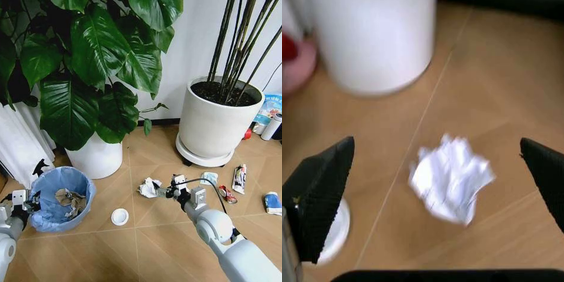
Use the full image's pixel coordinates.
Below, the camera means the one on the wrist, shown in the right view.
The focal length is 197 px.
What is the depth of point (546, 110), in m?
0.49
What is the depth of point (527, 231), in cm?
35.4
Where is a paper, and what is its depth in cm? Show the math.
Location: (450, 177)
Endpoints: (418, 160), (478, 192)
Apparent span = √((478 - 418)² + (192 - 160)²) = 68 px
Real span ≈ 11.7 cm
Depth = focal length · real span / apparent span = 197 · 11.7 / 68 = 33.9 cm
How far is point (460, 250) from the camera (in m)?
0.34
